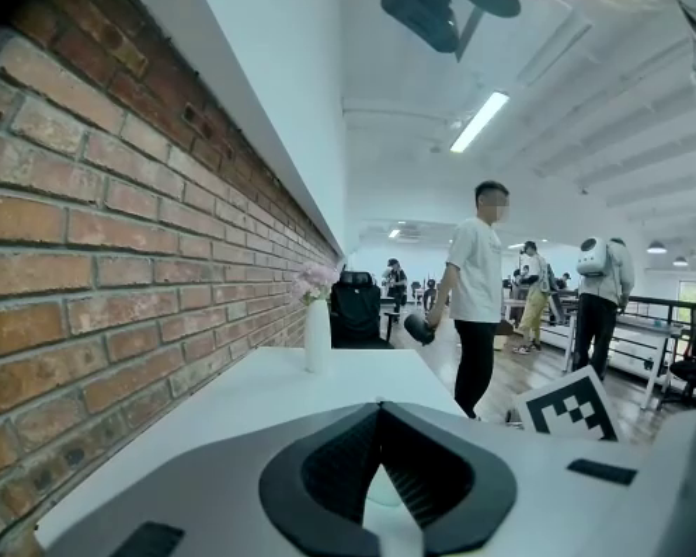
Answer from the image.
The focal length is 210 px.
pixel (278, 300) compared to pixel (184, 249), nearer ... pixel (184, 249)
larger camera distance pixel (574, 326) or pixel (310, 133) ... pixel (574, 326)
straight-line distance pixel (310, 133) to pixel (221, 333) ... 89.9 cm
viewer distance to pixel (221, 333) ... 53.6 cm
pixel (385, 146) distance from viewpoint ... 280.2 cm
